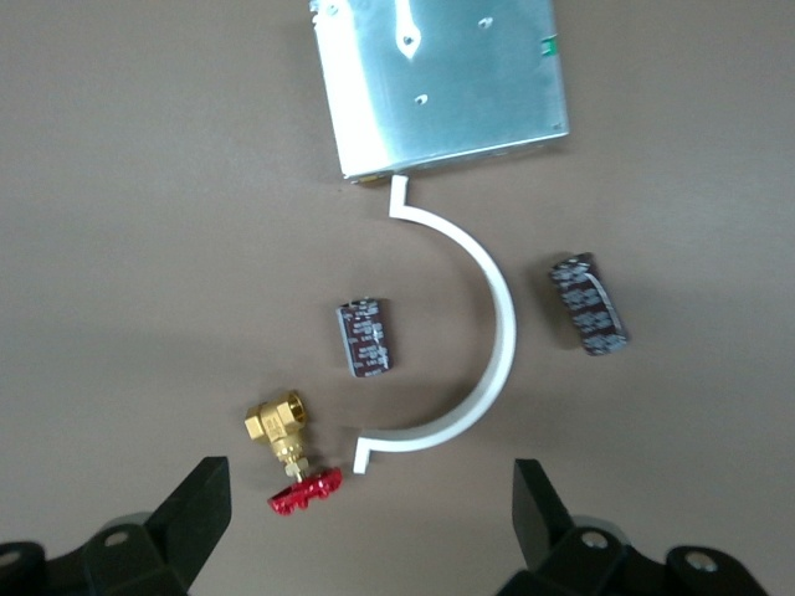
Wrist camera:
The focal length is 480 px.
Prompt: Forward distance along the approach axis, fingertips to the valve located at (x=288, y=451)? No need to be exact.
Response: About 6 in.

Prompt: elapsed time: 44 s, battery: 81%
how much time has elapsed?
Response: 44 seconds

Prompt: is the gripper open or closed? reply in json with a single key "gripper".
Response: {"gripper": "open"}

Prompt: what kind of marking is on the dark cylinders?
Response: they have pale printed lettering on them.

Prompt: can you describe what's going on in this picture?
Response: a black two-fingered gripper is over a plain grey-brown surface with a few hardware parts laid out on it. there's a shiny metal box at the top, a white curved piece in the middle, two dark cylinders with printing, and a brass valve with a red handle. nothing is being held right now.

